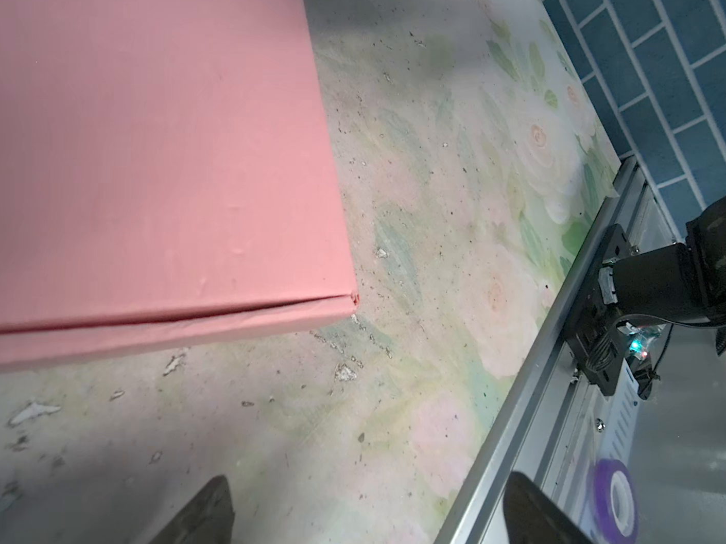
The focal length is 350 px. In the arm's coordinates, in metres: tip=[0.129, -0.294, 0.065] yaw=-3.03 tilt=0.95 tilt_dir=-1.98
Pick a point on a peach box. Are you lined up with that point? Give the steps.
Peach box: pixel (139, 212)
Spot straight below the gripper: (277, 466)
Error right in the picture ~ -0.062 m
Error up in the picture ~ 0.066 m
Picture right, in the arm's axes = (cos(yaw), sin(yaw)) = (cos(-3.03), sin(-3.03)) = (-0.994, -0.111)
Picture up, in the arm's axes = (-sin(yaw), cos(yaw)) = (0.111, -0.994)
Move = error right * picture right + error up * picture up = -0.062 * (-0.994, -0.111) + 0.066 * (0.111, -0.994) = (0.069, -0.059) m
Goal = tip + move = (0.129, -0.294) + (0.069, -0.059) = (0.198, -0.353) m
Distance to move = sqrt(0.069**2 + (-0.059)**2) = 0.091 m
Lined up (within 0.02 m)? 0.091 >= 0.02, so no
